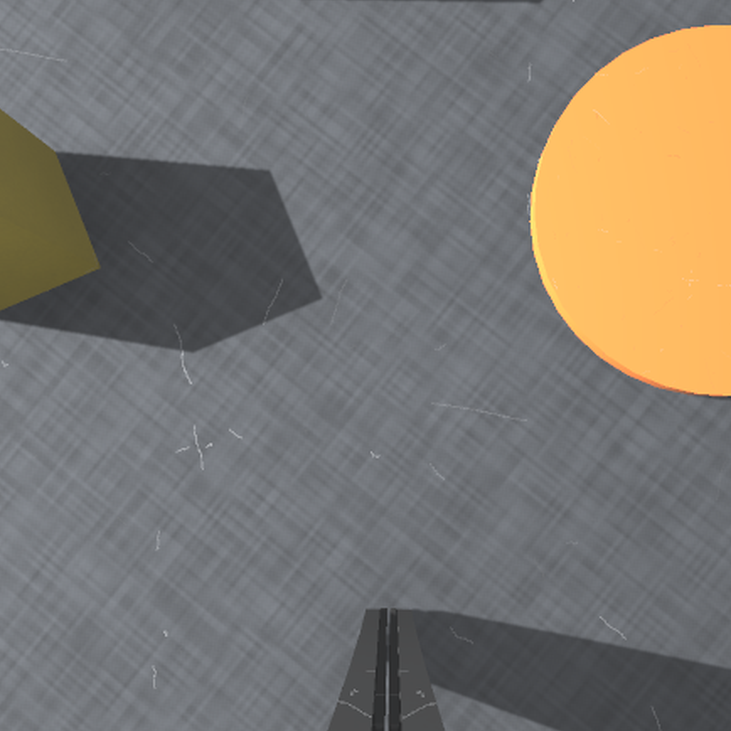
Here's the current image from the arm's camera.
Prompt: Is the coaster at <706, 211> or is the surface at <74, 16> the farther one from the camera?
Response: Probably the surface at <74, 16>.

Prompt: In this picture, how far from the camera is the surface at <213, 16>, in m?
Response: Roughly 0.136 m.

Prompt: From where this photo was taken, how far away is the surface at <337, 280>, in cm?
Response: Estimated at 12.6 cm.

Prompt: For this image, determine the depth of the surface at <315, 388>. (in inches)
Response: Looks like 4.8 in.

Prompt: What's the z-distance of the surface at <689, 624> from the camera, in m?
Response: The surface at <689, 624> sits about 0.109 m away.

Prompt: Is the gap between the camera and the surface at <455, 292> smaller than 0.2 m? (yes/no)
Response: Yes.

